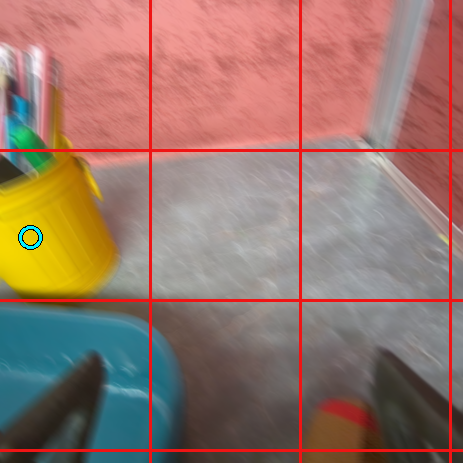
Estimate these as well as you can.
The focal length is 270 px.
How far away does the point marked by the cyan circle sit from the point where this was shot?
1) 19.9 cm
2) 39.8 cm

1

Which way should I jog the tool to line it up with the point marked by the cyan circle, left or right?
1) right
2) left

2

